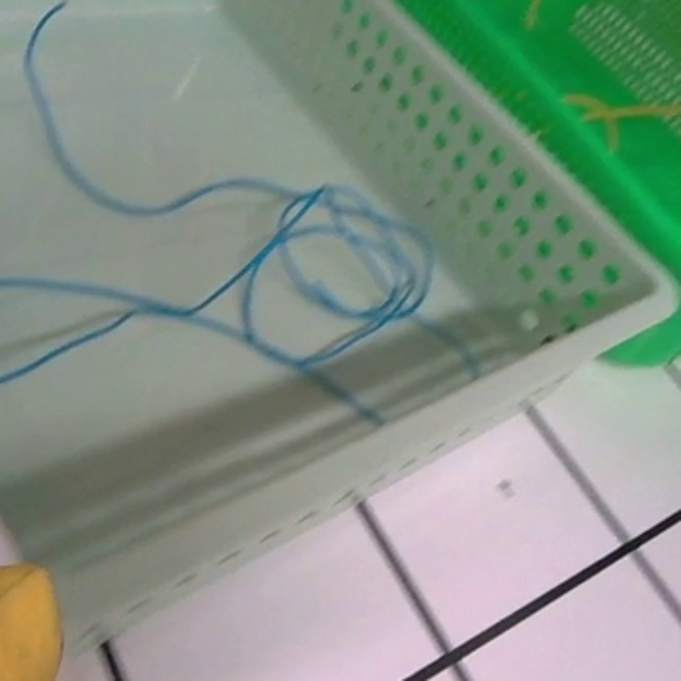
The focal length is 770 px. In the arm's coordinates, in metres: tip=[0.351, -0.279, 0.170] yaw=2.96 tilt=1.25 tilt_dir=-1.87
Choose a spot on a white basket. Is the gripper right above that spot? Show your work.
White basket: at (221, 45)
Going straight down, the gripper lands: below the picture
Error right in the picture ≈ -0.039 m
Error up in the picture ≈ 0.381 m
Picture right, in the arm's axes = (cos(yaw), sin(yaw)) = (cos(2.96), sin(2.96)) = (-0.984, 0.181)
Picture up, in the arm's axes = (-sin(yaw), cos(yaw)) = (-0.181, -0.984)
Move = error right × picture right + error up × picture up = -0.039 × (-0.984, 0.181) + 0.381 × (-0.181, -0.984) = (-0.031, -0.382) m
New position = tip + move = (0.351, -0.279) + (-0.031, -0.382) = (0.320, -0.661) m
Length of the move = √((-0.031)² + (-0.382)²) = 0.383 m
Lined up (within 0.02 m)? 0.383 ≥ 0.02, so no
